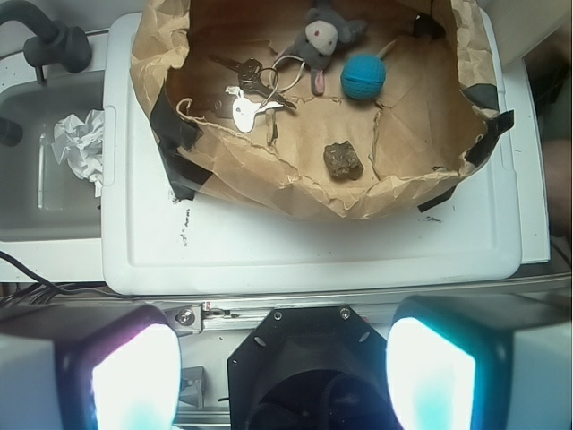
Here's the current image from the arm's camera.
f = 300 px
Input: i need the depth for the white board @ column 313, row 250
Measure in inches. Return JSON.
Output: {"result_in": 11.0}
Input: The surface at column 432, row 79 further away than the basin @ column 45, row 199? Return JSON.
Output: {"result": false}
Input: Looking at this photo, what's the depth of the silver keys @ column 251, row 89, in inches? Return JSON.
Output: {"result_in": 11.3}
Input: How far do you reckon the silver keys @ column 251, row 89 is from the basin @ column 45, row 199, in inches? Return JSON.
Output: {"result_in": 10.4}
